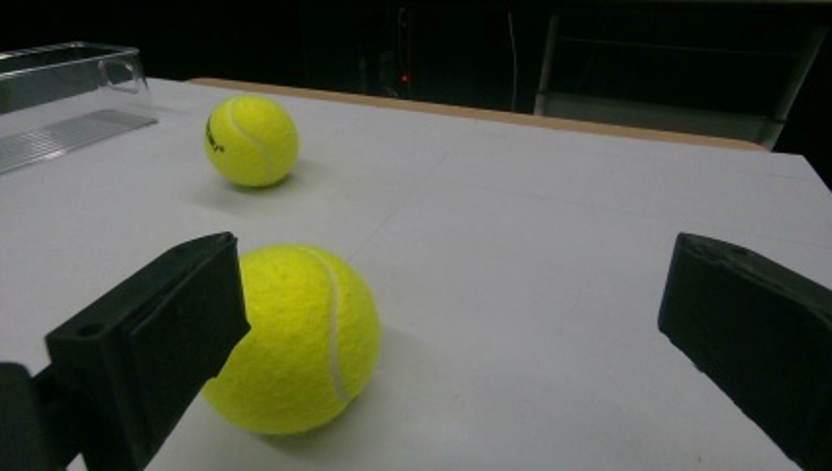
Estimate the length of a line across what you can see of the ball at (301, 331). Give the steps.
True size ≈ 6.3 cm
Opposite edges: (272, 435), (325, 250)
Apparent size = √((325 - 272)² + (435 - 250)²) = 192 px
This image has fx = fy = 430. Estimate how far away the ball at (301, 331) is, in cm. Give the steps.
Depth = focal length · true size / apparent size = 430 · 6.3 / 192 = 14.1 cm
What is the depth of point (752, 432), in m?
0.157
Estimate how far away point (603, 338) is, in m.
0.196
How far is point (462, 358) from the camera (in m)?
0.187
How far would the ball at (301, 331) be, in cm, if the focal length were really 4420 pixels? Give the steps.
Depth = focal length · true size / apparent size = 4420 · 6.3 / 192 = 145.0 cm
